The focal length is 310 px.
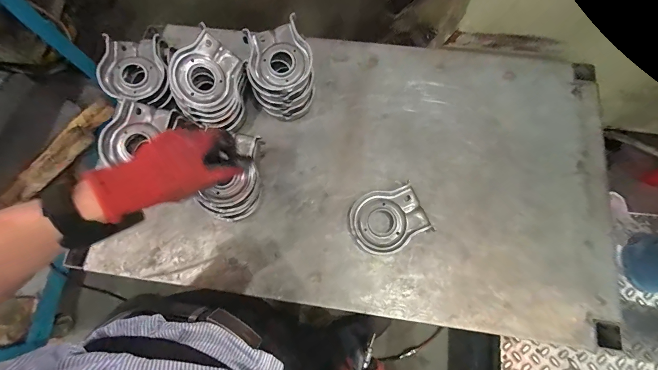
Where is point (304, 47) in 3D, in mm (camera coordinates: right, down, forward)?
(-42, -233, 534)

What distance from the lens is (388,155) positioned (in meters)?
0.567

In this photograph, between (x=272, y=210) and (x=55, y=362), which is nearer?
(x=55, y=362)

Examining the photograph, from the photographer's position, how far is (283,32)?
547 mm

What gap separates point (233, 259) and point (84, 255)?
264 mm

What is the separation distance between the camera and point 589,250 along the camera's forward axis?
0.501 metres

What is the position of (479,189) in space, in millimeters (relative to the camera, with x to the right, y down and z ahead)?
(265, 9, 555)

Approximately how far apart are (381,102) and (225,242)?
378mm

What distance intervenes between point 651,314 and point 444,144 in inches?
34.11

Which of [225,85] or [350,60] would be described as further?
[350,60]

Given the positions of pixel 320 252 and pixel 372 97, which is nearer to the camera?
pixel 320 252

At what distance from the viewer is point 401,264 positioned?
0.519 meters

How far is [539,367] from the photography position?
2.843ft

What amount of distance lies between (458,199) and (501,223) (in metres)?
0.083

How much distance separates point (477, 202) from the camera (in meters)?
0.548

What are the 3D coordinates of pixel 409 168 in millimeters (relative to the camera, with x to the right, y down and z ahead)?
(143, -29, 559)

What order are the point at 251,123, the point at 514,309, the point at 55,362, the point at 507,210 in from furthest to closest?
the point at 251,123, the point at 507,210, the point at 514,309, the point at 55,362

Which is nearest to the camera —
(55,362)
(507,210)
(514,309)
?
(55,362)

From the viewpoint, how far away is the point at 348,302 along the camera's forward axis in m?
0.504

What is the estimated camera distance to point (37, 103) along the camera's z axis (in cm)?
134.6

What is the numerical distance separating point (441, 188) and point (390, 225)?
11.5 cm

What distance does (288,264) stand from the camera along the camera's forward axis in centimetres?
52.0

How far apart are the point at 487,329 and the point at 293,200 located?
368mm
